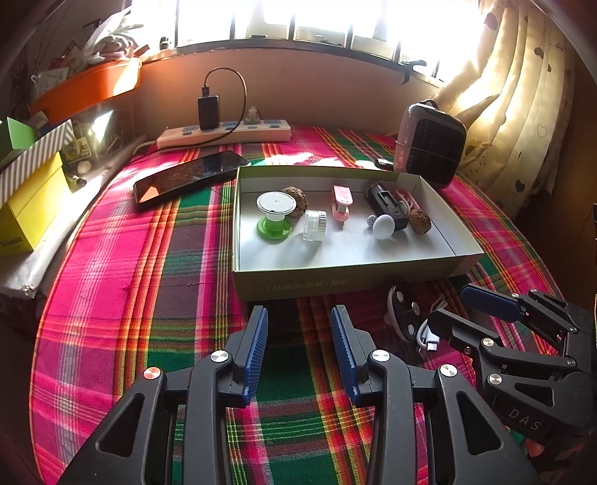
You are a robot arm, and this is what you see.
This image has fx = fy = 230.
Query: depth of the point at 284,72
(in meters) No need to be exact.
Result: approximately 0.41 meters
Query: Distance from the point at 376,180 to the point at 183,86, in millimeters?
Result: approximately 493 millimeters
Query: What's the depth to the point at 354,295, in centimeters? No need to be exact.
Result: approximately 18 centimeters
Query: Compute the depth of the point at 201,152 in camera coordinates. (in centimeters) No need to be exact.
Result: approximately 35 centimeters
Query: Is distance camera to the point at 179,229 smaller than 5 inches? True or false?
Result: false
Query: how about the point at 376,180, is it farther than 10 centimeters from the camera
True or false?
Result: true
